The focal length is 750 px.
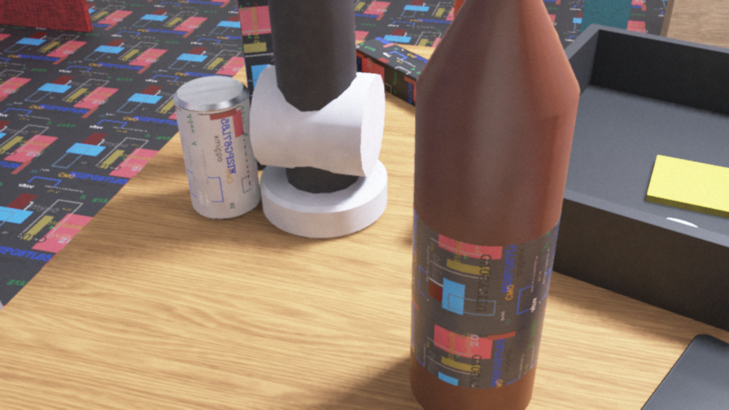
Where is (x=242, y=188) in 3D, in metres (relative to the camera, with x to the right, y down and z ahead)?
(-0.113, -0.015, 0.693)

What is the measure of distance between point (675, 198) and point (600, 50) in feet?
0.876

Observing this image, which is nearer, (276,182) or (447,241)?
(447,241)

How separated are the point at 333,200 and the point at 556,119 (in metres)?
0.320

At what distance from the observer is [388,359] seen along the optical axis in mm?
555

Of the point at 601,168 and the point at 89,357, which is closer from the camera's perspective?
the point at 89,357

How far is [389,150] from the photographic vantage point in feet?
2.661

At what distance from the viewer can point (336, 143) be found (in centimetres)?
63.2

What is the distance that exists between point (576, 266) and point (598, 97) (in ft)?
1.145

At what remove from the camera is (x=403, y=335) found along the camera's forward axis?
57.6 centimetres

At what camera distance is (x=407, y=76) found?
34.80 inches

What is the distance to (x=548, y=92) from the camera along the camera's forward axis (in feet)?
1.225

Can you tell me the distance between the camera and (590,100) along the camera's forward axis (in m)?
0.893

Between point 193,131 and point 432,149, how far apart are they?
0.315 meters

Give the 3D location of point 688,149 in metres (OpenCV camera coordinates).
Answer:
(0.345, -0.059, 0.794)

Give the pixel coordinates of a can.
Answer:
[217,146]

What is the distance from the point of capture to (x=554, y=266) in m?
0.633

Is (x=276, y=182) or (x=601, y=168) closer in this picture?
(x=276, y=182)
